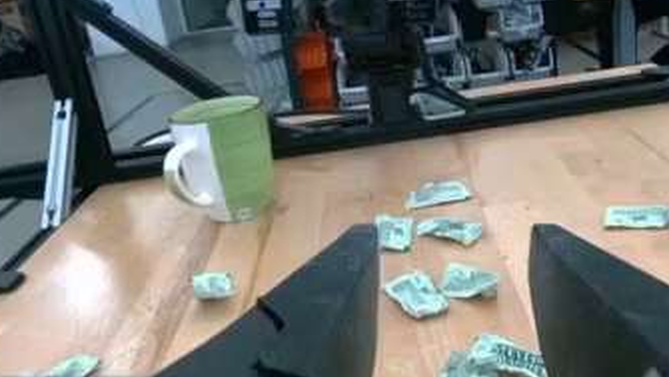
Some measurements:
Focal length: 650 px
Tell me which of the mug at column 222, row 156 and the spot at column 124, row 152 sits nearer to the lens.
the mug at column 222, row 156
What is the depth value of the spot at column 56, row 130? Report lengths in centimetres.
73.5 cm
Camera distance of the spot at column 302, row 54? Report lengths in centimetres.
262.3 cm
between the spot at column 8, row 38 and the spot at column 160, row 330 which is further from camera
the spot at column 8, row 38
Does the spot at column 660, row 38 fall at a range of less than 400 cm from the camera?
yes
What's the z-distance of the spot at column 94, row 348 from the camera? Report lengths in centimetres.
46.2 cm
